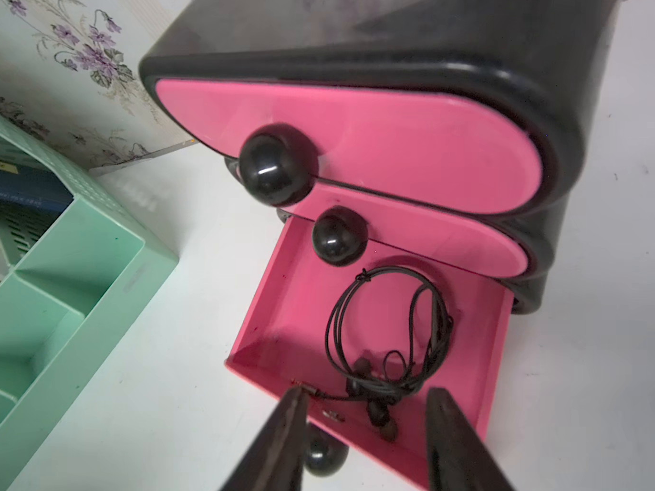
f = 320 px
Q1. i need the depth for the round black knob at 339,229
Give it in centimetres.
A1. About 16.6 centimetres

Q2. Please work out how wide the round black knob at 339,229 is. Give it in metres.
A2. About 0.030 metres

